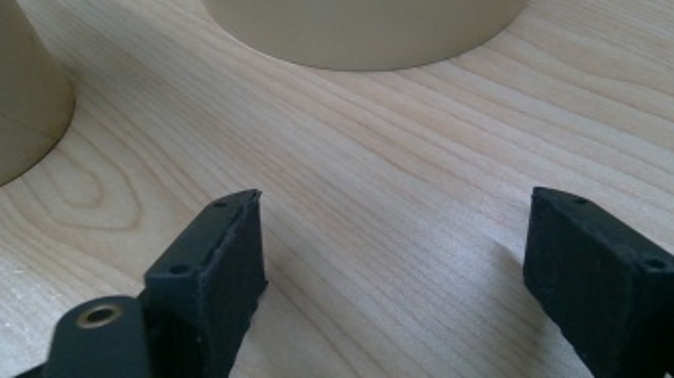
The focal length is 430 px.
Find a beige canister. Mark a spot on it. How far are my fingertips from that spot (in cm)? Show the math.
Where the fingertips would meet: pixel (393, 212), depth ≈ 11.2 cm
Beige canister: pixel (337, 8), depth ≈ 12.0 cm
Forward = object depth − fingertip depth = 12.0 − 11.2 = 0.8 cm
Right of the fingertips ≈ -1.5 cm
Down from the fingertips ≈ -5.6 cm
Distance = √(forward² + right² + down²) = √(0.8² + (-1.5)² + (-5.6)²) = 5.9 cm
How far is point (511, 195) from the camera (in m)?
0.12
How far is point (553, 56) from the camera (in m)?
0.14
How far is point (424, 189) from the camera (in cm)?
11.8
